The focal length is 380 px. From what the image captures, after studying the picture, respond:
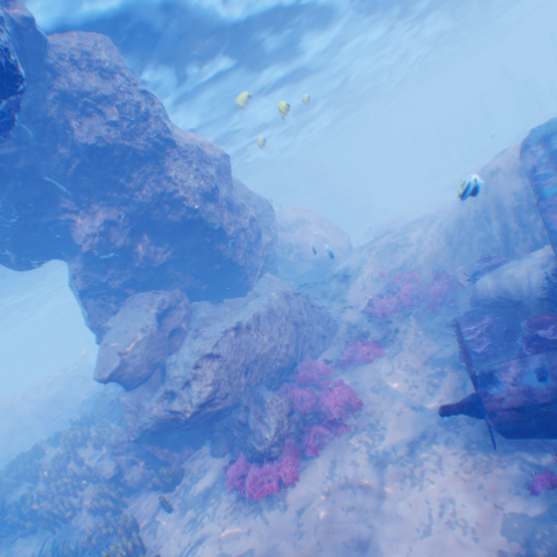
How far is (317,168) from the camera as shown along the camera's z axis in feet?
164

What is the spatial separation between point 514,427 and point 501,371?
3.16ft

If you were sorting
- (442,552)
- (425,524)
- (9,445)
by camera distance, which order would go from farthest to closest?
(9,445)
(425,524)
(442,552)

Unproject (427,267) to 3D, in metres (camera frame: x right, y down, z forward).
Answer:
(5.66, -0.40, 14.68)

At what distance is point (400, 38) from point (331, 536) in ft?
107

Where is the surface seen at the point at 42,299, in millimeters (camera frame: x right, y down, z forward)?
(-31194, 2795, 48307)

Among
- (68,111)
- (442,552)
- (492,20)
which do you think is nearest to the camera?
(442,552)

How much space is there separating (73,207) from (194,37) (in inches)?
315

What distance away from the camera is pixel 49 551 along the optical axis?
34.5 ft

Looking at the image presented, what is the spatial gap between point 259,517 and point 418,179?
7254cm

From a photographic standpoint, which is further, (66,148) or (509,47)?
(509,47)

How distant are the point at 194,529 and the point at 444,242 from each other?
1235 cm

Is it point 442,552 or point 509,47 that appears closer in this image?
point 442,552

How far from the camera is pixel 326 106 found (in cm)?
3608

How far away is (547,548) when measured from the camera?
5.43 meters

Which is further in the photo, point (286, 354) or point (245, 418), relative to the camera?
point (286, 354)

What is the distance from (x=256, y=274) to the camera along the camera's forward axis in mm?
15546

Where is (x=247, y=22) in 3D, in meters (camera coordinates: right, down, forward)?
(-1.29, -10.20, 15.29)

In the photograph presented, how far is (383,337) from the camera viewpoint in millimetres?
13509

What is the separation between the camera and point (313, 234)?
23.5 metres

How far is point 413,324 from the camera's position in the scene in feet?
43.0

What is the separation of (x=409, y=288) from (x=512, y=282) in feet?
13.9

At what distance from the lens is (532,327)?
788cm
